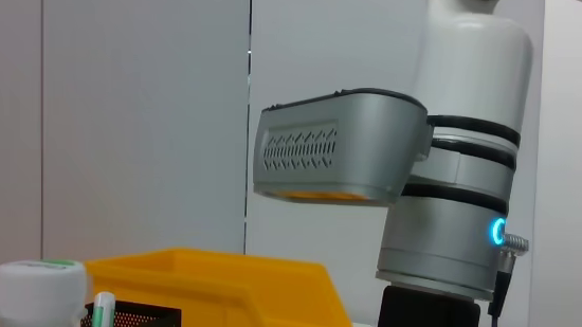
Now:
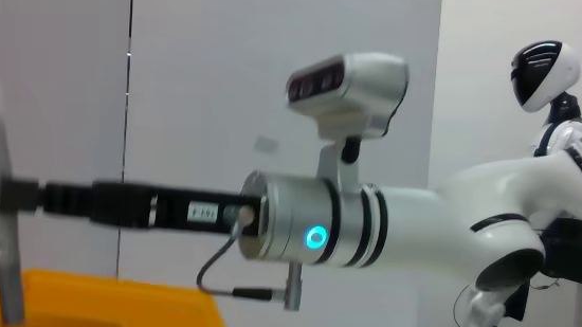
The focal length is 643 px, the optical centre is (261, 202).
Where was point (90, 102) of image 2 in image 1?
[218, 102]
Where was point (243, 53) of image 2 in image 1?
[354, 49]
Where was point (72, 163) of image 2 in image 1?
[205, 156]
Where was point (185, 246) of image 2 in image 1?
[304, 228]
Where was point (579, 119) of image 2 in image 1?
out of view
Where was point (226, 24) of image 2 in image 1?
[338, 23]
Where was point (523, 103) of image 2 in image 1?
out of view
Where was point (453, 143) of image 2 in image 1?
out of view
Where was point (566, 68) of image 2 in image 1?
out of view
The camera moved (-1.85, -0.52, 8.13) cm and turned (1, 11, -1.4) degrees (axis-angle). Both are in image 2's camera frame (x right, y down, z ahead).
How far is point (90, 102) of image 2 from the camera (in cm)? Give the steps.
Match in image 1: (218, 102)
Lens distortion: small
With the camera's turn undone = (218, 102) rotated by (-1, -11, 1.4) degrees = (94, 108)
Shift in y = 108 - 102 = 6 px, too small to triangulate
Estimated depth ~ 78.7 cm
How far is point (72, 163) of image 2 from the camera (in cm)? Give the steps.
Match in image 1: (205, 156)
Lens distortion: small
With the camera's turn undone = (205, 156) rotated by (-1, -11, 1.4) degrees = (78, 163)
Shift in x = 78 - 72 = 6 px, too small to triangulate
Estimated depth ~ 75.9 cm
